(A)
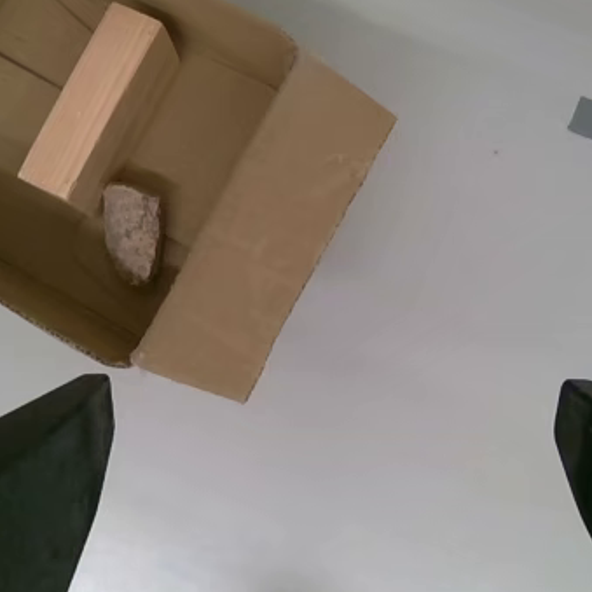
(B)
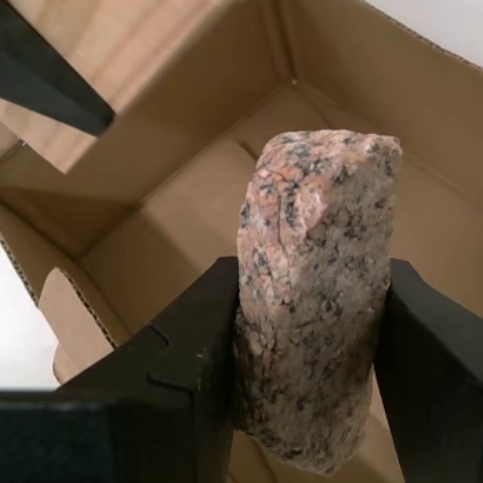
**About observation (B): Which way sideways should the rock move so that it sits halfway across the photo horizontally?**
left

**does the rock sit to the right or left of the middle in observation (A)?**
left

